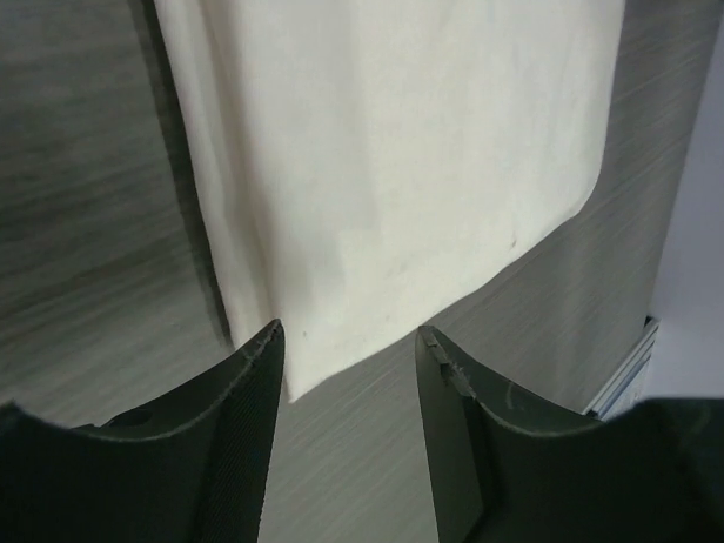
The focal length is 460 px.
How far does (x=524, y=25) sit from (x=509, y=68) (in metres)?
0.019

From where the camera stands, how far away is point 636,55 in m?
0.351

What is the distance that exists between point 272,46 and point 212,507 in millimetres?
121

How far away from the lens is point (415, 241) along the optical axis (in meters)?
0.201

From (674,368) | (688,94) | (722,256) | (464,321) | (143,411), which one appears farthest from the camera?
(674,368)

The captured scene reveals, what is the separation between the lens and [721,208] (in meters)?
0.568

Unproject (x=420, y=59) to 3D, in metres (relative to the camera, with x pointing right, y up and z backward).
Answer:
(0.021, 0.078, -0.169)

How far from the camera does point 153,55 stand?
13.4cm

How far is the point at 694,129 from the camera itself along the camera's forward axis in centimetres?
54.7

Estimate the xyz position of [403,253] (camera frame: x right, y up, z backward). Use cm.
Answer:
(1.8, 0.8, -19.9)

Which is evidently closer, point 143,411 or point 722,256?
point 143,411

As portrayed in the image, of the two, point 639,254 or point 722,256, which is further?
point 722,256

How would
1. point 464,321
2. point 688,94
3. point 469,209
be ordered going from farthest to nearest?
1. point 688,94
2. point 464,321
3. point 469,209

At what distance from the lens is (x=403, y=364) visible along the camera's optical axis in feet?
0.897

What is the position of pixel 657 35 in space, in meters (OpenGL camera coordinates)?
(0.237, 0.189, -0.365)

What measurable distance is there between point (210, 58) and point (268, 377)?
98mm

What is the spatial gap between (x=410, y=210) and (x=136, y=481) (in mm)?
157

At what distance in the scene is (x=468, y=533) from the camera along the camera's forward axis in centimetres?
8.1

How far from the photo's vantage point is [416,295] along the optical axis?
0.703ft

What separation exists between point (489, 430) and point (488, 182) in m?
0.172

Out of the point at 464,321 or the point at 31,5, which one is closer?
the point at 31,5

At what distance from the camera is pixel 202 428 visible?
0.066 meters

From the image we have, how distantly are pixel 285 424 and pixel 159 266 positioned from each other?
106 mm
